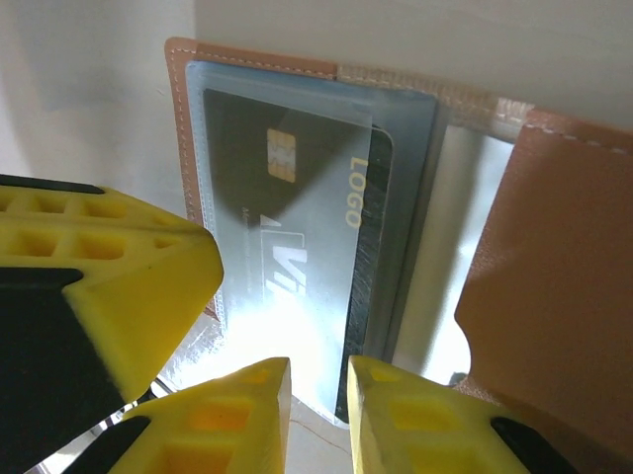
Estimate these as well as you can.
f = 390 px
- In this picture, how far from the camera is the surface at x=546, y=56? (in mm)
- Around 63 mm.
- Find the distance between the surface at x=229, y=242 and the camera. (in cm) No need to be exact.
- Around 11 cm.
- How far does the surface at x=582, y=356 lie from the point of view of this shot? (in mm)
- Around 66 mm.
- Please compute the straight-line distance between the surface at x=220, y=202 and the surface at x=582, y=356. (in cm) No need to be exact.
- Around 9 cm.
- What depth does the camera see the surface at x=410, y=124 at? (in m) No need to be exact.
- Around 0.07 m.
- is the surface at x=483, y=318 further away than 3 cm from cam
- Yes.
